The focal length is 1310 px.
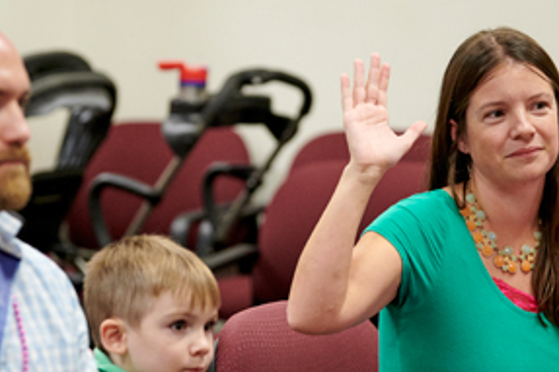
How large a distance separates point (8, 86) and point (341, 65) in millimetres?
4129

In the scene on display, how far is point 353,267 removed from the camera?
2.09 metres

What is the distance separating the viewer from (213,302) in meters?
2.04

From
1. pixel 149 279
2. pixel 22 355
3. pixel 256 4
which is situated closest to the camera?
pixel 22 355

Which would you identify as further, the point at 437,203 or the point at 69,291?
the point at 437,203

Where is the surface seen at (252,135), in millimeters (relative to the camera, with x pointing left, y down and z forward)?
(121, -225, 5832)

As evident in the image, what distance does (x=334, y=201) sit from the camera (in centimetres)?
196

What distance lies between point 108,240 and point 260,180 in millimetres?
613

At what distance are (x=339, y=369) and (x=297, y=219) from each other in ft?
6.04

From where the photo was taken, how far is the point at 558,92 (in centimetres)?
224

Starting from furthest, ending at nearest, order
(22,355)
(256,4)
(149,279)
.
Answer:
(256,4)
(149,279)
(22,355)

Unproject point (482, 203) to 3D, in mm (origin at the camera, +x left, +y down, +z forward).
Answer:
(-347, 30, 2245)

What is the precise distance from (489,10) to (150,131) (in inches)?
60.9

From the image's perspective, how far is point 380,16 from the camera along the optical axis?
542cm

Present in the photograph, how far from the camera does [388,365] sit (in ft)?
7.35

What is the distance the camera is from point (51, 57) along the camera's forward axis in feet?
16.9

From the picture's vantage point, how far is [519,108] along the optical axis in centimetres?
216

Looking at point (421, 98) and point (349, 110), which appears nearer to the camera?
point (349, 110)

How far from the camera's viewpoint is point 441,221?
2197 millimetres

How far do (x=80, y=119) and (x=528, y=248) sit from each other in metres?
2.51

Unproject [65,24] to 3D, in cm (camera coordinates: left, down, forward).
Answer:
(101, -76, 622)

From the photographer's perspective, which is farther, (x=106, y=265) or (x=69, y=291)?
(x=106, y=265)

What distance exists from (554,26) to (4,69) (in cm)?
379
